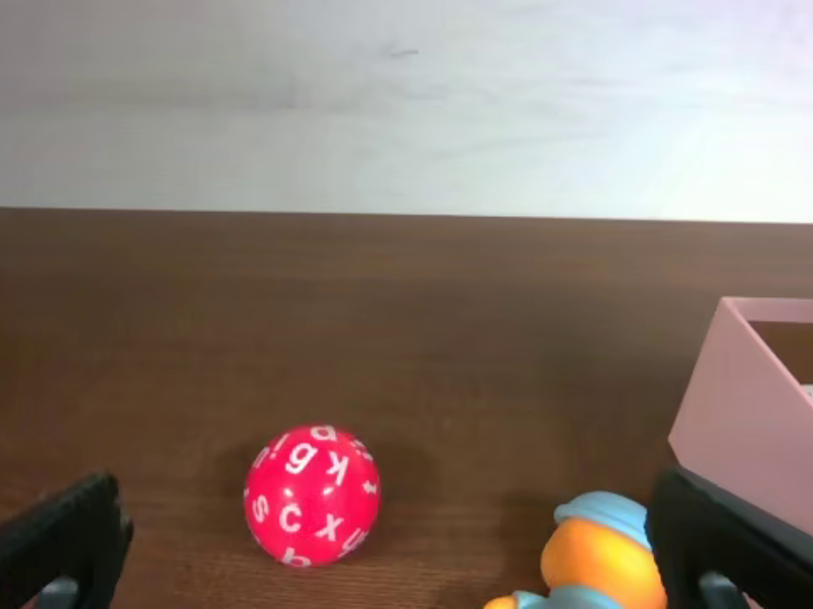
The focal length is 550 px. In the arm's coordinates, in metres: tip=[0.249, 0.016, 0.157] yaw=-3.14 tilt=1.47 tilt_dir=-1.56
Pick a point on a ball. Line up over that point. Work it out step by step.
Ball: at (314, 479)
Going straight down, the gripper lands: below the picture
Error right in the picture ≈ -0.034 m
Error up in the picture ≈ 0.100 m
Picture right, in the arm's axes = (cos(yaw), sin(yaw)) = (cos(-3.14), sin(-3.14)) = (-1.000, -0.002)
Picture up, in the arm's axes = (-sin(yaw), cos(yaw)) = (0.002, -1.000)
Move = error right * picture right + error up * picture up = -0.034 * (-1.000, -0.002) + 0.100 * (0.002, -1.000) = (0.034, -0.100) m
New position = tip + move = (0.249, 0.016) + (0.034, -0.100) = (0.283, -0.084) m
Length of the move = sqrt(0.034^2 + (-0.100)^2) = 0.106 m
Lined up before the move (within 0.02 m)? 0.106 >= 0.02, so no
